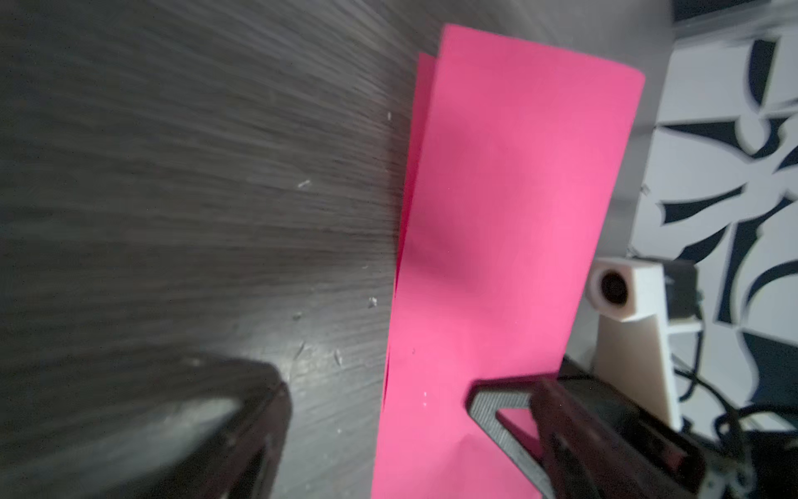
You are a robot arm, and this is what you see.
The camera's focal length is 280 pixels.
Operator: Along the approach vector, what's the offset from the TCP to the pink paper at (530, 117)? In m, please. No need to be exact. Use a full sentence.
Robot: Depth-wise, along the approach, the pink paper at (530, 117) lies in front of the fingers by 0.06 m.
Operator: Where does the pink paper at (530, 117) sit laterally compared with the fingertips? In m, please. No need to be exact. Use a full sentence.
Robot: The horizontal offset in the image from the tool tip to the pink paper at (530, 117) is 0.05 m right.
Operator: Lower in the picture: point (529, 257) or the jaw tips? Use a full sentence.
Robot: In the picture, the jaw tips appear lower than point (529, 257).
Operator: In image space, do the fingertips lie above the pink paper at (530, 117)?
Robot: No.
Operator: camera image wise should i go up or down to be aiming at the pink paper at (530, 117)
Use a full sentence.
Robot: In the wrist camera frame, the gripper points at the pink paper at (530, 117) by going up.
